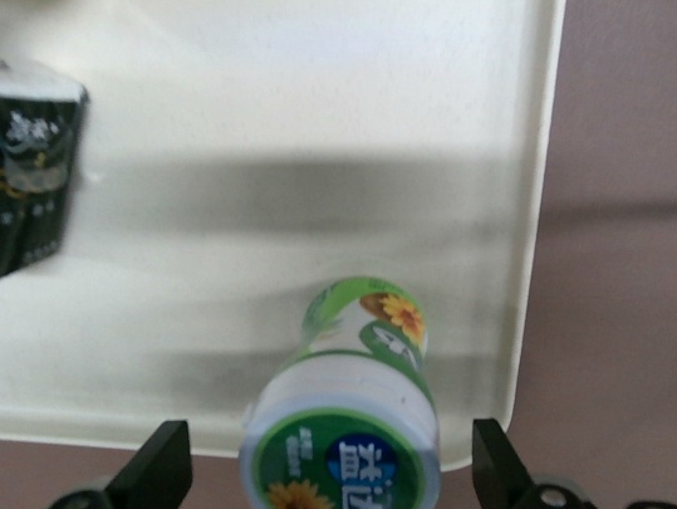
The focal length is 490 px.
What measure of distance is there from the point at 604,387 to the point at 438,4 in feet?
0.543

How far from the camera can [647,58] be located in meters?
0.158

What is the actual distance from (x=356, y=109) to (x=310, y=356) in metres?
0.091

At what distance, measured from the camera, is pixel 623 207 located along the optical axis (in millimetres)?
174

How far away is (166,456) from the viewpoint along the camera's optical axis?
0.126m

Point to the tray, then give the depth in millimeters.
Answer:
(273,107), 180 millimeters

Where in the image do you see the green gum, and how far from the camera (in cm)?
(342, 448), 12.2 cm

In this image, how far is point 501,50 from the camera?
16.2 centimetres

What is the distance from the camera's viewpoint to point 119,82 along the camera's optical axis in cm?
18.5

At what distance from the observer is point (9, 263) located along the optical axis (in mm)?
181

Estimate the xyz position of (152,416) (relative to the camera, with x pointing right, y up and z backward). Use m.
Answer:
(-0.088, -0.077, -0.234)

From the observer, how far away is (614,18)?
0.156 metres

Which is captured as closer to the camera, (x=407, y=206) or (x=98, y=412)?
(x=407, y=206)

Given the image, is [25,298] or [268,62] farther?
[25,298]

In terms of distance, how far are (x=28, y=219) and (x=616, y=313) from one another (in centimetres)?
22.6

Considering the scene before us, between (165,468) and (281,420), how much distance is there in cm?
3.3

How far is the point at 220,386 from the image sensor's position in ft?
0.731

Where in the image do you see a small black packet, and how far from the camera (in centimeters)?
(14, 170), 16.3 centimeters

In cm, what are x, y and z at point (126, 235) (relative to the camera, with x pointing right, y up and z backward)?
(-8.8, 0.8, -20.5)

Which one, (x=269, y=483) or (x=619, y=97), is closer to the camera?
(x=269, y=483)
